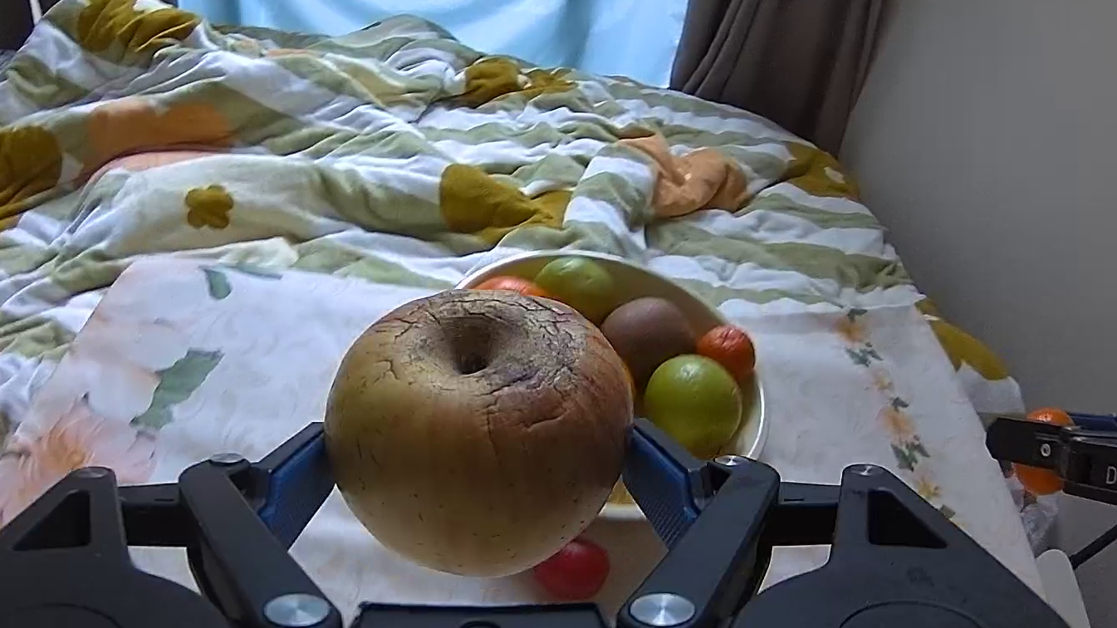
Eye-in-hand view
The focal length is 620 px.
Q: Hauling the kiwi over to the wrinkled brown apple, which side of the kiwi is the trailing side, left or right?
A: right
Q: Suppose the camera were aimed squarely at the wrinkled brown apple. Which way, left or right, should it pan to center the kiwi?
A: right
Q: If the kiwi were picked up and set down right beside the wrinkled brown apple, would it have moved mostly away from the camera or toward the camera?
A: toward the camera
Q: Which fits the blank to make this false, farther from or closer to: 'the wrinkled brown apple is ___ the camera than the dark red tomato near (574,575)'?
A: farther from
